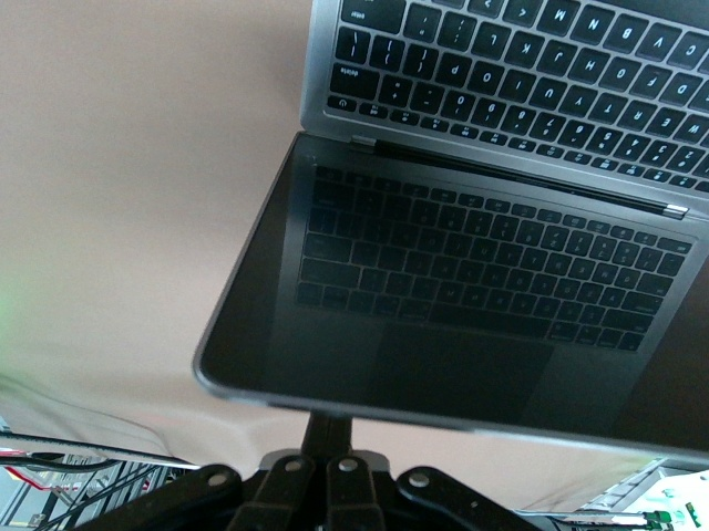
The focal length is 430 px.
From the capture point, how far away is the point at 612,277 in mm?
204

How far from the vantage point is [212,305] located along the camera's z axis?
373 millimetres

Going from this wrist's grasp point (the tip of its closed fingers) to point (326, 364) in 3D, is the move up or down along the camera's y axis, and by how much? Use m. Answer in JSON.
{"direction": "up", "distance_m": 0.036}

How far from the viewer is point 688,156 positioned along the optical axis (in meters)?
0.266

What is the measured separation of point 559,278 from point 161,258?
28.7 cm

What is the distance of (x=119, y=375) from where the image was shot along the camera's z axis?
448 mm

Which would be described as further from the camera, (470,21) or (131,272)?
(131,272)

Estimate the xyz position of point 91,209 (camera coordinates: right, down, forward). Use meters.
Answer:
(-0.194, -0.044, 0.310)

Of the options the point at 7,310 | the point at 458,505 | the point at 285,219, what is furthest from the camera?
the point at 7,310

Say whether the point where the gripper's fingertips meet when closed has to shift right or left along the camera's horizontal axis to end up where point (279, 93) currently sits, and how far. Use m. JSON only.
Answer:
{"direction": "left", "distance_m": 0.036}

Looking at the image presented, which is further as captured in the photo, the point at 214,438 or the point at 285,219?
the point at 214,438

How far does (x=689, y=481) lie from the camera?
554 millimetres

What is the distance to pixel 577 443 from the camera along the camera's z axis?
115 millimetres

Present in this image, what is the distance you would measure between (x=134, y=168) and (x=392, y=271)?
0.213 meters

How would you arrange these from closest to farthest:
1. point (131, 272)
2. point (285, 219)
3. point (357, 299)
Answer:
point (357, 299)
point (285, 219)
point (131, 272)

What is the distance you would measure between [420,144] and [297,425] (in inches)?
14.55

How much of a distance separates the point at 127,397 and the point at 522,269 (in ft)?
1.505

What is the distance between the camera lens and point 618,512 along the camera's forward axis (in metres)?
0.648

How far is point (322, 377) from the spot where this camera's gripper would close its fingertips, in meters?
0.059

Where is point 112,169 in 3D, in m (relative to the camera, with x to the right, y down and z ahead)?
(-0.166, -0.068, 0.288)

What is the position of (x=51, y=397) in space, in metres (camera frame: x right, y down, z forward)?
(-0.348, 0.145, 0.483)

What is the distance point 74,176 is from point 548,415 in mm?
320

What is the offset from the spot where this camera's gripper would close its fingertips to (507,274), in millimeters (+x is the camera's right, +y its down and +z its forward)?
(75, -60, 22)

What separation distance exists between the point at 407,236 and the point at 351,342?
0.078 m

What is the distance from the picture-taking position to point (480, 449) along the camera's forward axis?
1.759 ft

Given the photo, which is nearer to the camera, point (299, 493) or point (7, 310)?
point (299, 493)

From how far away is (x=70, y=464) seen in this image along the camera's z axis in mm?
554
